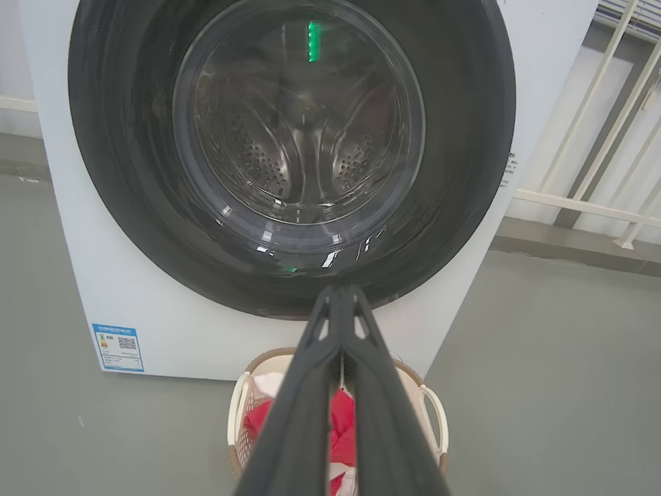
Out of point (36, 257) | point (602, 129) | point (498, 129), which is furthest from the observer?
point (602, 129)

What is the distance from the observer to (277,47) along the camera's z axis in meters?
0.376

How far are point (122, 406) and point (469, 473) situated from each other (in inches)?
22.94

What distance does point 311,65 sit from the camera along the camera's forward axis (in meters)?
0.388

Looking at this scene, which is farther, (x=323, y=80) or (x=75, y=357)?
(x=75, y=357)

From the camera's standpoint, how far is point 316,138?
43.9cm

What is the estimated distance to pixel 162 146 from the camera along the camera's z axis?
39.1 centimetres

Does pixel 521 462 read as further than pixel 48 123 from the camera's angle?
Yes

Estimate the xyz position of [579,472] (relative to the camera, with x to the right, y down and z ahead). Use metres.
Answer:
(0.444, 0.401, 0.577)

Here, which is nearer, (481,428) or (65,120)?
(65,120)

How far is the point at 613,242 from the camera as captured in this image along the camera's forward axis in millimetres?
1510

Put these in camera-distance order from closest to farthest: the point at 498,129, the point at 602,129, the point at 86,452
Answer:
the point at 498,129, the point at 86,452, the point at 602,129

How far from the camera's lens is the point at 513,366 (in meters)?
0.784

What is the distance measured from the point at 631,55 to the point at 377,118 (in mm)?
1454

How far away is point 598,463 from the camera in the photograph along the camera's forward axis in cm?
59.7

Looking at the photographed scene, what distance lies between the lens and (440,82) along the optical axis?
0.350m

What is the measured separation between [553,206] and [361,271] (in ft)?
4.906

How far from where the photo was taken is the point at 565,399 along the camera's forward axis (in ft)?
2.380

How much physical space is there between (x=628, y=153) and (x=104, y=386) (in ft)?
6.388

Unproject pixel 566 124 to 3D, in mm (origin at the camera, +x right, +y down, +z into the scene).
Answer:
(947, -496, 1295)

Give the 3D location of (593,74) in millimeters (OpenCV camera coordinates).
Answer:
(999, -660, 1204)

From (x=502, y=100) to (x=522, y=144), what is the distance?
0.319 ft

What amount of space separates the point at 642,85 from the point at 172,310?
68.46 inches
